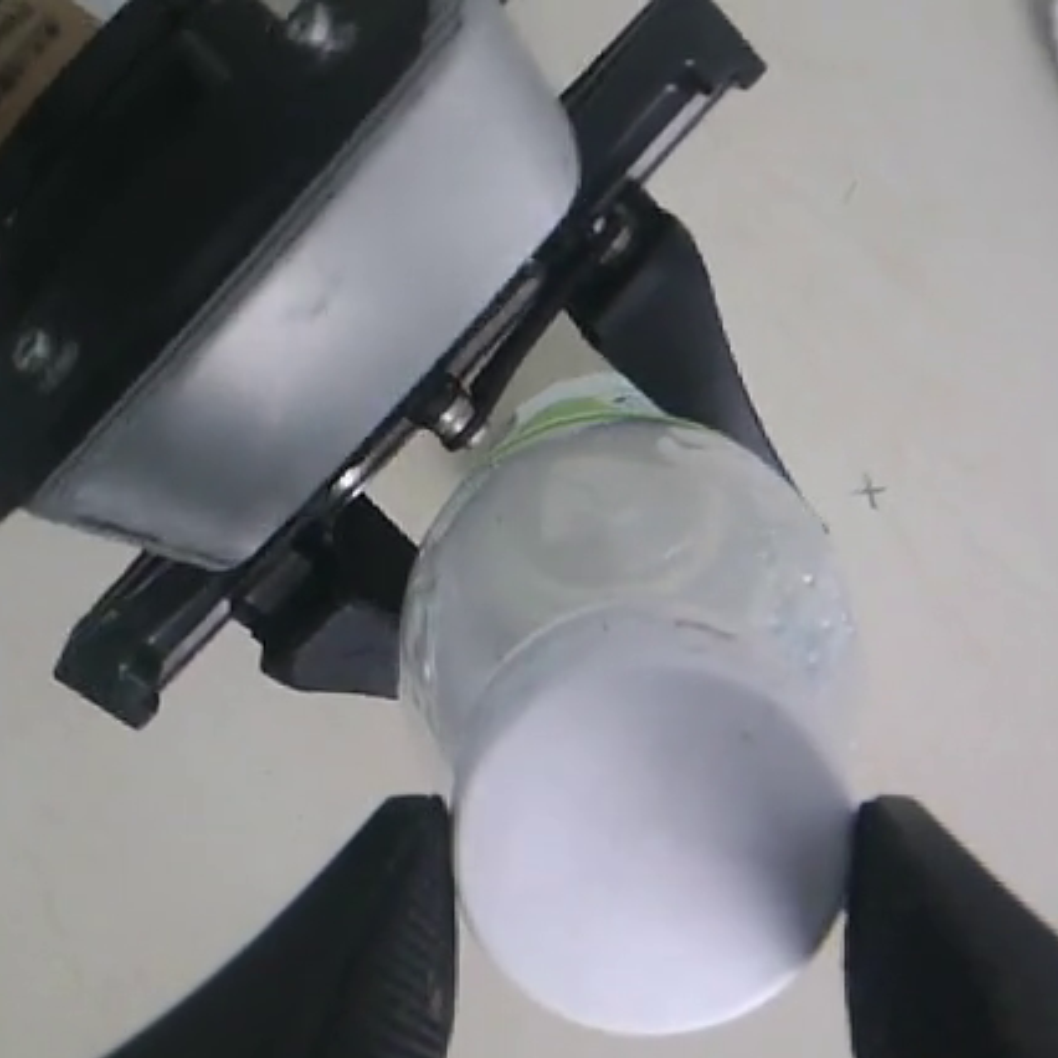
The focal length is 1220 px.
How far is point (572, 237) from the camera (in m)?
0.208
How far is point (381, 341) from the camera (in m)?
0.135
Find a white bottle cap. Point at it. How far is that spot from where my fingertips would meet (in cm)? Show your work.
Where the fingertips would meet: pixel (656, 892), depth: about 12.0 cm
White bottle cap: pixel (656, 808), depth: about 11.7 cm
Forward = object depth - fingertip depth = 11.7 - 12.0 = -0.3 cm
Right of the fingertips: about 0.0 cm
Down from the fingertips: about -0.9 cm
Straight-line distance = sqrt(forward^2 + right^2 + down^2) = sqrt((-0.3)^2 + 0.0^2 + (-0.9)^2) = 0.9 cm
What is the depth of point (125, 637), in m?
0.222
